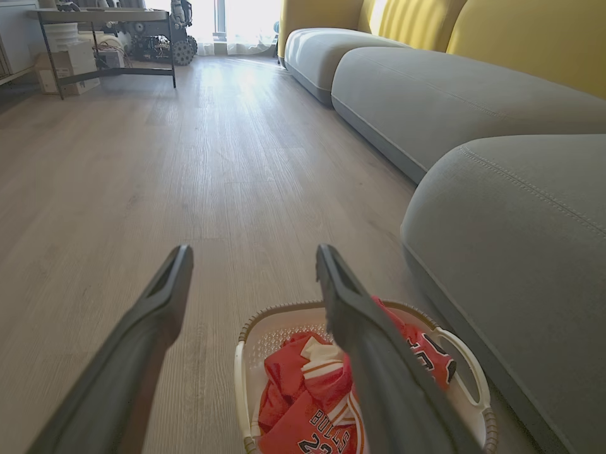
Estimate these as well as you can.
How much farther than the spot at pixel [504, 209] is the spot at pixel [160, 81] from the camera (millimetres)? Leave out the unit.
1736
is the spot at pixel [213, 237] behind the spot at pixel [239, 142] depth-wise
No.
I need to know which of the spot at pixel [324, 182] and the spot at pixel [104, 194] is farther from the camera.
spot at pixel [324, 182]
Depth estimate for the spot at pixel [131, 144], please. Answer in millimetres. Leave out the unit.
1276
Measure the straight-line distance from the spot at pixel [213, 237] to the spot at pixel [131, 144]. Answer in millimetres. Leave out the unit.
787
